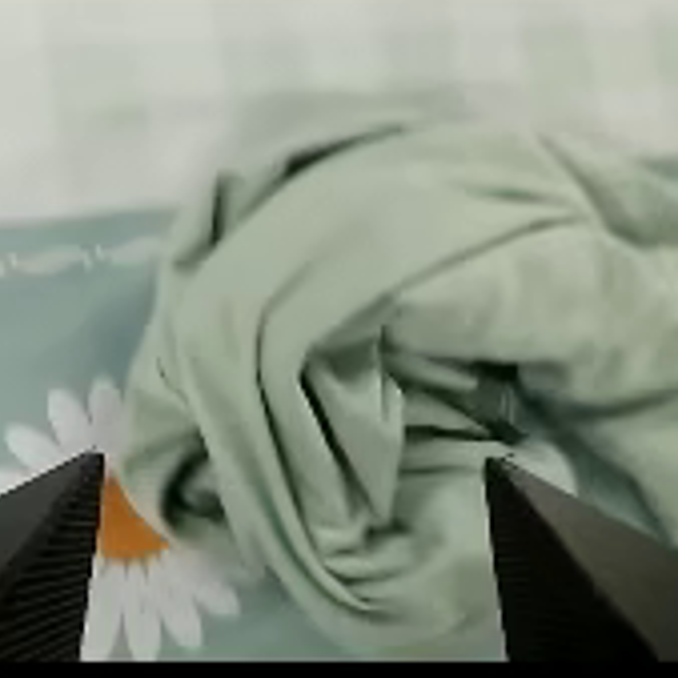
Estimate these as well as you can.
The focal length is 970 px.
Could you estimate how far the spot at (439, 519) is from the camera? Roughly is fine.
about 41 centimetres

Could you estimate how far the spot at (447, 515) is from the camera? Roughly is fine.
about 41 centimetres

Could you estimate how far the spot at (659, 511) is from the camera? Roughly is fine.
about 47 centimetres

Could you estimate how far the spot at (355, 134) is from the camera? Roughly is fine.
about 44 centimetres

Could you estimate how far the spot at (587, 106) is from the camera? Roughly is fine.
about 49 centimetres

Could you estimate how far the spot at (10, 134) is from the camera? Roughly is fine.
about 39 centimetres

